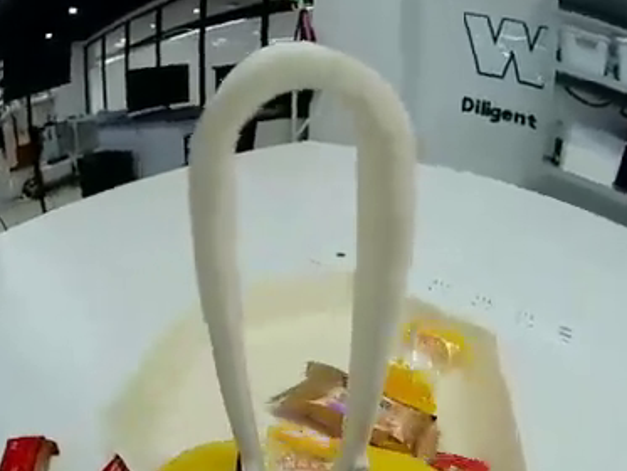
camera range to point x=19, y=423: 142 mm
measured depth of point x=229, y=54: 3447 mm
further back: point x=148, y=327 or point x=36, y=236: point x=36, y=236
point x=194, y=288 z distance from camera: 298 mm
distance from camera to point x=261, y=251: 367 mm
